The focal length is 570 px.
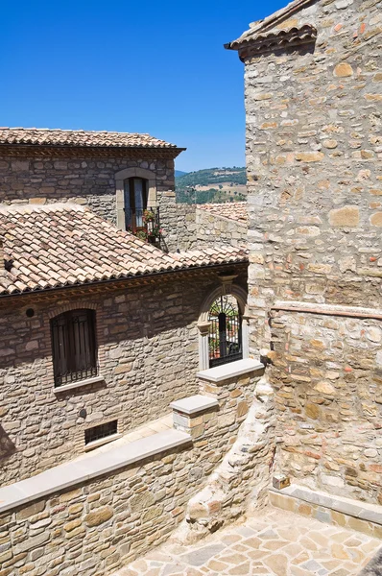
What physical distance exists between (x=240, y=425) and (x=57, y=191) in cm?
798

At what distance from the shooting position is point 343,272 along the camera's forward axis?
821 cm

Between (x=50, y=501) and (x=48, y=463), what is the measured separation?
3.75 metres

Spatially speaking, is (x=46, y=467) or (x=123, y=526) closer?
(x=123, y=526)

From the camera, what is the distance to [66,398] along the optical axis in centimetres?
1038

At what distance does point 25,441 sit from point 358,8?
8.47m

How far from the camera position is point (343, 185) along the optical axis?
8.06 metres

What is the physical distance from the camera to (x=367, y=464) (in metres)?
8.11

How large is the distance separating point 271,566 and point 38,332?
5.30 meters

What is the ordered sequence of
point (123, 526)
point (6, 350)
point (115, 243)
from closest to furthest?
point (123, 526)
point (6, 350)
point (115, 243)

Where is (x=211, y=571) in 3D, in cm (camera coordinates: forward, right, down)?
(720, 26, 359)

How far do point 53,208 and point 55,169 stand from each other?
3.57 ft

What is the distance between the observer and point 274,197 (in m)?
8.80

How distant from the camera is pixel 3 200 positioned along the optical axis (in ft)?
43.2

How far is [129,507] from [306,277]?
4139 mm

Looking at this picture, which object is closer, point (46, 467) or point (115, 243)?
point (46, 467)

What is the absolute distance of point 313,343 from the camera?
27.8ft

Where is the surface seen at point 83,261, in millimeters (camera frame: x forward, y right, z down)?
(10656, -2005, -494)

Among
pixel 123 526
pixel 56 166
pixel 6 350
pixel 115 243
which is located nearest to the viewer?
pixel 123 526

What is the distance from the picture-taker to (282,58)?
8.48m

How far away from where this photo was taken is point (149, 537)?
25.4 ft

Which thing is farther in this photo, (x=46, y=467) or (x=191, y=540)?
(x=46, y=467)

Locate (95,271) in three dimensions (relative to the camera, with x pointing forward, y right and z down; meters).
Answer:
(10.30, -1.73, -0.30)
